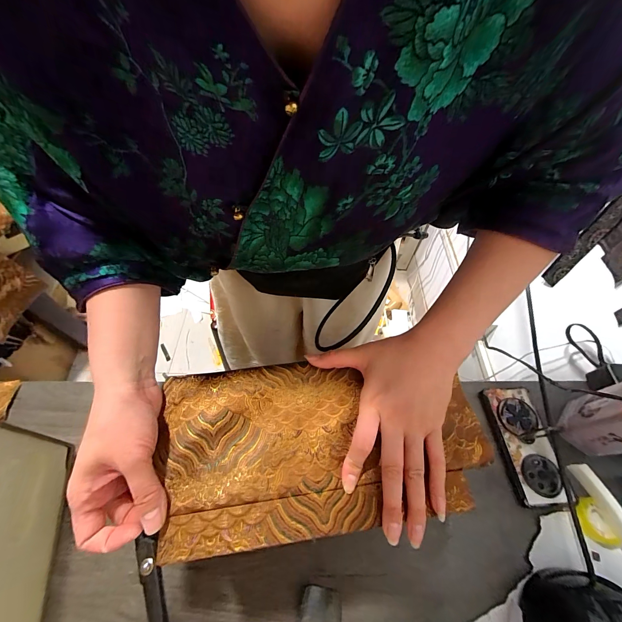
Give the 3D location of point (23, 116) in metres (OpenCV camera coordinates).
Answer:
(-0.184, -0.125, 0.184)

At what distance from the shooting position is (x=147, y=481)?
9.13 inches

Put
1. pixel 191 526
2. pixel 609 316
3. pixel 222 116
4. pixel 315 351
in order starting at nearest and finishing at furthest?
pixel 222 116, pixel 191 526, pixel 609 316, pixel 315 351

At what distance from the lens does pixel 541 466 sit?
419mm

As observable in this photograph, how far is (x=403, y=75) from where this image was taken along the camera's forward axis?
160 millimetres

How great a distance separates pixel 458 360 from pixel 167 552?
0.299 metres

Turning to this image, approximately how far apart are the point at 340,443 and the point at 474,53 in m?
0.300

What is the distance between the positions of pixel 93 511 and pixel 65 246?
0.233 meters

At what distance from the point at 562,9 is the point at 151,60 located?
0.217 meters

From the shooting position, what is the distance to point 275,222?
25.3 centimetres

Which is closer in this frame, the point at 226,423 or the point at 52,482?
the point at 226,423

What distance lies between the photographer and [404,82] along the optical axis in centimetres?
16.2

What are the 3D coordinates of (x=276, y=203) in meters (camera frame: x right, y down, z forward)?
(-0.029, -0.089, 0.240)

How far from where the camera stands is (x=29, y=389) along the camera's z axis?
48.4 centimetres

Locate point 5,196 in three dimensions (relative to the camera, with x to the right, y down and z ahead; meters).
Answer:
(-0.268, -0.101, 0.252)

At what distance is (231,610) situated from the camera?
34.3 cm

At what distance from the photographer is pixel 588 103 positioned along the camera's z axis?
19.6 cm

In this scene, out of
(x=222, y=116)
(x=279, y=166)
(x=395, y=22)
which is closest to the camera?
(x=395, y=22)

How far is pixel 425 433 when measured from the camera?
26.5 cm

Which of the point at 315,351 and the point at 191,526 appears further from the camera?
the point at 315,351

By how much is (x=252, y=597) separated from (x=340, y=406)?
0.900 ft

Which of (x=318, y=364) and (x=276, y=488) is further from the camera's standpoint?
(x=318, y=364)

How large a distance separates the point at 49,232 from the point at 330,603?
0.504 meters
